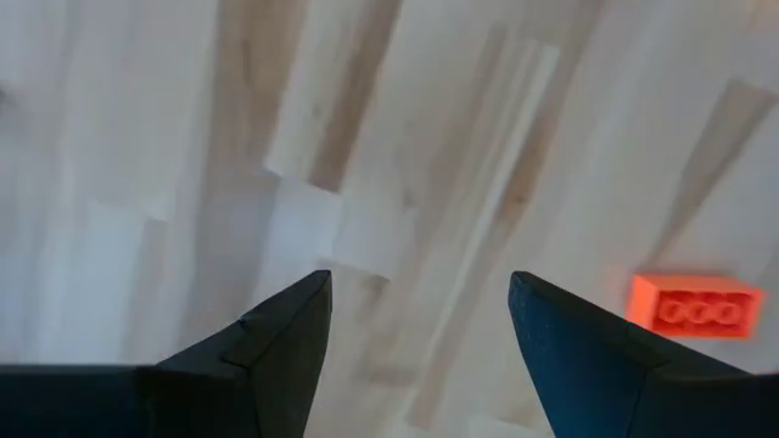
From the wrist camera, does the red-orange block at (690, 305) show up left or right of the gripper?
My answer: right.
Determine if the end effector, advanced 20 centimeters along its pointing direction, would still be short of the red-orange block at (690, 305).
no
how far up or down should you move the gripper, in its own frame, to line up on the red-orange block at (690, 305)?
Move the gripper 6.7 centimeters down.
